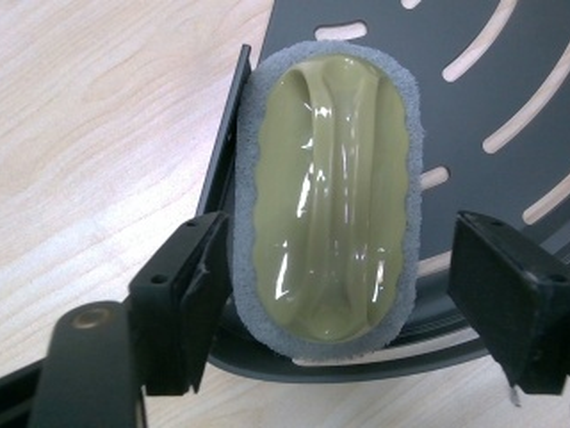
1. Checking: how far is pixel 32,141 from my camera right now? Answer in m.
0.189
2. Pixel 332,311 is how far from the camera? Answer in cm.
14.6
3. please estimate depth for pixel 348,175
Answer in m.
0.143
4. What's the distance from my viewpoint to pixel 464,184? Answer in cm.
18.6
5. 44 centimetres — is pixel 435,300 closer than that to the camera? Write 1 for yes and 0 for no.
1
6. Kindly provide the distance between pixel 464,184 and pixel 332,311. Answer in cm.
9.6
